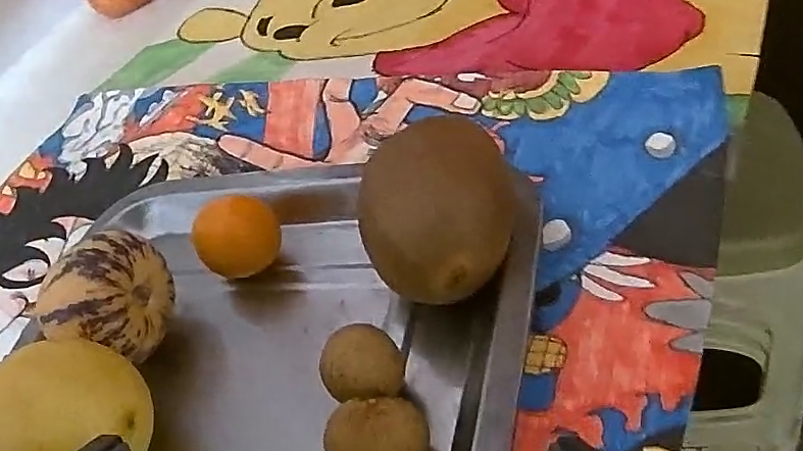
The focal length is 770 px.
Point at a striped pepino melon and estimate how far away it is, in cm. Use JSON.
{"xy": [107, 299], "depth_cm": 26.1}
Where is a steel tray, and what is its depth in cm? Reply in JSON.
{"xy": [250, 440], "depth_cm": 24.8}
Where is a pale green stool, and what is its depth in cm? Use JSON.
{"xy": [765, 328], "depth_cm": 61.1}
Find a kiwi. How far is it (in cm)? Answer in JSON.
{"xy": [439, 210], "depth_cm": 23.4}
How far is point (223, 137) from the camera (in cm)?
37.3
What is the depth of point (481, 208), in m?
0.23
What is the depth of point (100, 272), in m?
0.26
